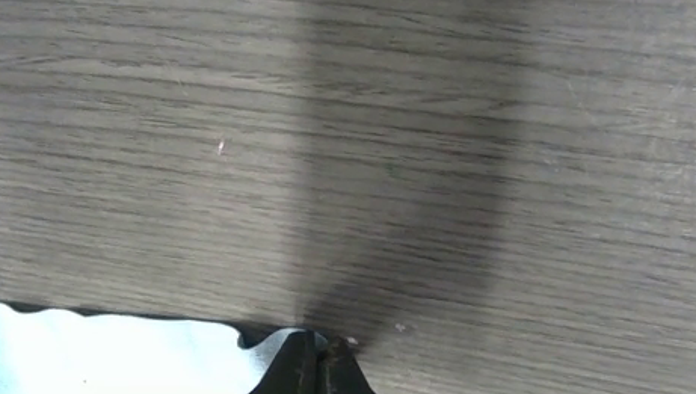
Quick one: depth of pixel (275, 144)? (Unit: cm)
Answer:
Around 12.7 cm
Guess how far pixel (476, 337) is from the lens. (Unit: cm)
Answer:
Around 13.6 cm
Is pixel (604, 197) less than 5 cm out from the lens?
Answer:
No
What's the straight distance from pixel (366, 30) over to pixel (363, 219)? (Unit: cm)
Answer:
Around 3.6 cm
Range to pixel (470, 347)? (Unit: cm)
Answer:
Around 13.8 cm
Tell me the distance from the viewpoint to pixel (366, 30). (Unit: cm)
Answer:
Around 11.3 cm
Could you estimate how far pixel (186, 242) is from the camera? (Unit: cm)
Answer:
Around 14.3 cm
